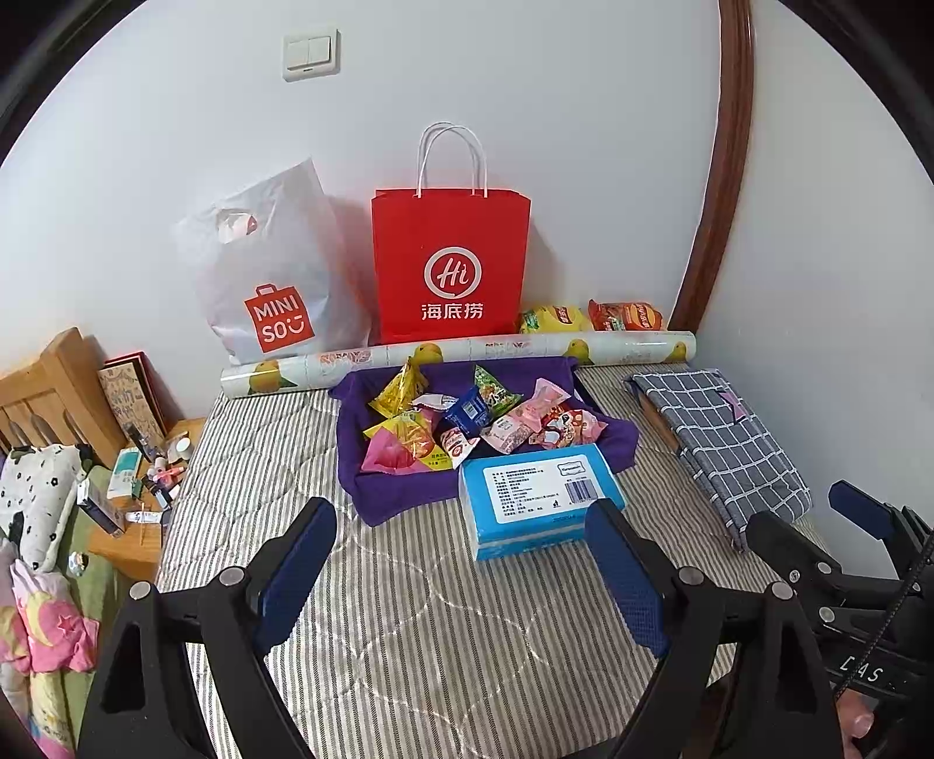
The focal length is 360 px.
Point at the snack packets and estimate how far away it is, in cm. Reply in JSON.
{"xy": [467, 421], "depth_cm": 41.1}
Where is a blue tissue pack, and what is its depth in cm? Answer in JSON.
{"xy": [537, 501], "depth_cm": 31.9}
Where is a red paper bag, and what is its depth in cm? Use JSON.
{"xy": [449, 263], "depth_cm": 48.6}
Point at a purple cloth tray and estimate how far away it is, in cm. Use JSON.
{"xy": [397, 497], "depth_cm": 36.2}
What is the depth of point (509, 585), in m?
0.31
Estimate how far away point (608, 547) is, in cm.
9.4
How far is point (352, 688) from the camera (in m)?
0.22
